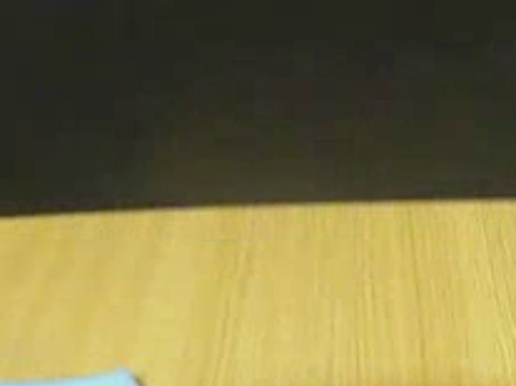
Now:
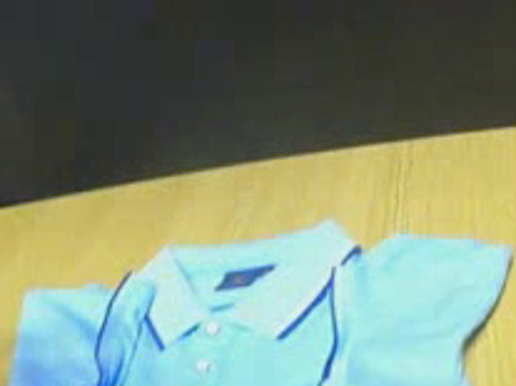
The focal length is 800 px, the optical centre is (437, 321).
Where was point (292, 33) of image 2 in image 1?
[96, 56]
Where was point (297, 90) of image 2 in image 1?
[101, 134]
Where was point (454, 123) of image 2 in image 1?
[318, 192]
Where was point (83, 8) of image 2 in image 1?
out of view
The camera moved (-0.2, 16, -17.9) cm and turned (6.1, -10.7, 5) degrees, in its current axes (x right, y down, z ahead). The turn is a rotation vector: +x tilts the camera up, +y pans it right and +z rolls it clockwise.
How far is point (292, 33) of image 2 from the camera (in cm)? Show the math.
Match in image 1: (96, 56)
Lens distortion: too large to triangulate
Estimated depth: about 60.3 cm
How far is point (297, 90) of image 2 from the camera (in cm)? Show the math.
Match in image 1: (101, 134)
Lens distortion: too large to triangulate
Estimated depth: about 64.7 cm
